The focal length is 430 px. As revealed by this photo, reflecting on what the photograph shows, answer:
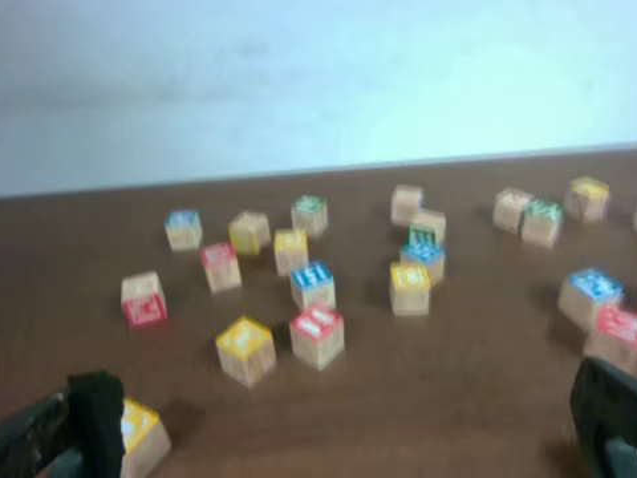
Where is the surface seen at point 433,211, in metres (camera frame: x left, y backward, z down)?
(-0.138, -0.514, -0.033)

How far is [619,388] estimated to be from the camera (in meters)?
0.075

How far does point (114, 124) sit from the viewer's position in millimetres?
593

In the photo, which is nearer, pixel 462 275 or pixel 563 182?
pixel 462 275

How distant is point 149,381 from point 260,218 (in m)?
0.200

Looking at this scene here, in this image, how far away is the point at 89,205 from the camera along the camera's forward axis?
23.13 inches

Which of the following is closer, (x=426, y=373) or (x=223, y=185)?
(x=426, y=373)

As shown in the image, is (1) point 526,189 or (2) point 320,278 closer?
(2) point 320,278

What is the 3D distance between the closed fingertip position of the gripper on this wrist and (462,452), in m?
0.214

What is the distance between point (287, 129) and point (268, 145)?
36 millimetres

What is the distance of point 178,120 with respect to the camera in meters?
0.593

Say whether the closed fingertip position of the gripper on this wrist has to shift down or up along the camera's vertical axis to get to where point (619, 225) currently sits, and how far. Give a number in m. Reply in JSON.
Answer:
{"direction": "up", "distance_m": 0.049}

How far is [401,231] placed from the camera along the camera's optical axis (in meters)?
0.481

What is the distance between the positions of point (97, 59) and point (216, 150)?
0.596ft

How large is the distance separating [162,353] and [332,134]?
15.16 inches

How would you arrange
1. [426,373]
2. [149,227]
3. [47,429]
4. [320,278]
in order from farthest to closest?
[149,227] → [320,278] → [426,373] → [47,429]

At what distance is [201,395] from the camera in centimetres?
31.4

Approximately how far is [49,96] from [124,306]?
14.37 inches

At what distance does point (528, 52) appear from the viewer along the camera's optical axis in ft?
1.844

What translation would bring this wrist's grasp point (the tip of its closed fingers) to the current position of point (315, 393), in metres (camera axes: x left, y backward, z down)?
(0.005, -0.212, 0.077)

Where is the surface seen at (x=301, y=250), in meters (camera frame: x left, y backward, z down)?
(0.016, -0.418, 0.011)

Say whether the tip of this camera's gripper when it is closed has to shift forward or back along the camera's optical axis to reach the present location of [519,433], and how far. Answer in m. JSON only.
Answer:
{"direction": "forward", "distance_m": 0.176}

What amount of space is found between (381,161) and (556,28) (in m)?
0.284

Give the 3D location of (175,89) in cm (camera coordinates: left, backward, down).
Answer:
(18.7, -57.1, -19.6)

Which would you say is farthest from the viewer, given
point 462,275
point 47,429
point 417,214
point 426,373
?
point 417,214

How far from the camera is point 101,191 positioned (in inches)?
24.50

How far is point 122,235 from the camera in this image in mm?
513
